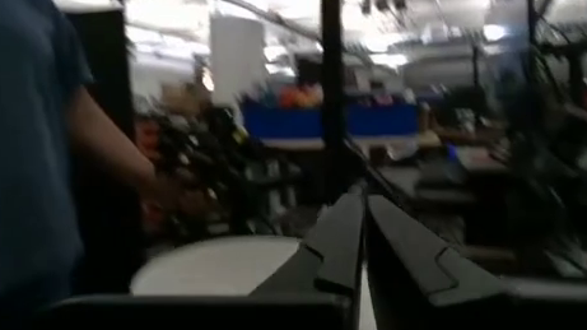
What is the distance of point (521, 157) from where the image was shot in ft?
1.84

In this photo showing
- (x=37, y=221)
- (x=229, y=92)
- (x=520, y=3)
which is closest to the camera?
(x=37, y=221)

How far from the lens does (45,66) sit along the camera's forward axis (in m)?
0.72

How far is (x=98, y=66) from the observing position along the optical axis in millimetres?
1803

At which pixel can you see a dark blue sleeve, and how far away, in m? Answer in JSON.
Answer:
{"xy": [60, 49], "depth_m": 0.772}

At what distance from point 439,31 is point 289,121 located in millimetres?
2371

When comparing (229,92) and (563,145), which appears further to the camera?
(229,92)

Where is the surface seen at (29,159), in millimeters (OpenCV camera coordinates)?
(-417, -9, 679)

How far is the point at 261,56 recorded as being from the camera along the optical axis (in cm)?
366.7

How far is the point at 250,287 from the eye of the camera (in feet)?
1.19

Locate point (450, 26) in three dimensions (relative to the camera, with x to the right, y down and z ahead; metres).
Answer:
(1.683, -1.488, 4.232)

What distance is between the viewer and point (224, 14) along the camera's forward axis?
3.84 meters

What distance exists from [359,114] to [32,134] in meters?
2.33

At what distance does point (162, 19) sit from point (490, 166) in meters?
3.31

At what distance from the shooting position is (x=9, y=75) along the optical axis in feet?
2.15

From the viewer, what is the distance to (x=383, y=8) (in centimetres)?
428.5

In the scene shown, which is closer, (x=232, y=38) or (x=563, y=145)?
(x=563, y=145)

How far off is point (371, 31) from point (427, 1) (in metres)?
0.67
